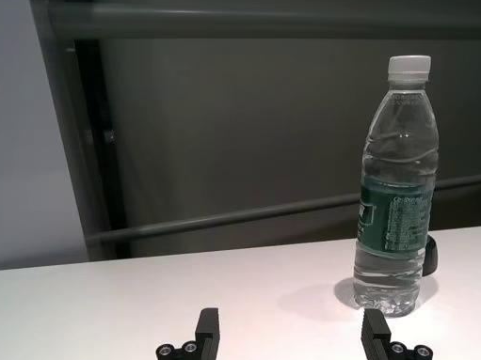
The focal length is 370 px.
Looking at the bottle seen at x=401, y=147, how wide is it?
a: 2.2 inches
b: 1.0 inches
a

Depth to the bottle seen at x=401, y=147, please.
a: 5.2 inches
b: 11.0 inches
b

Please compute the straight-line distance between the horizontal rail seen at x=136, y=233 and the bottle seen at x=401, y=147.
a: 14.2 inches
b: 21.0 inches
b

